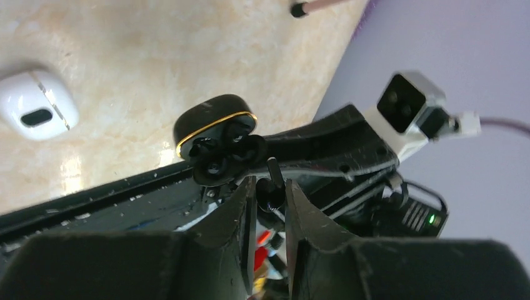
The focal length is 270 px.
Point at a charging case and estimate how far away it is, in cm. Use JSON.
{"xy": [39, 112], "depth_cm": 20.0}
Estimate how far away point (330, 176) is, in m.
0.213
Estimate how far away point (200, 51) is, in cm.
31.2
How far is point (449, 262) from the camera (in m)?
0.032
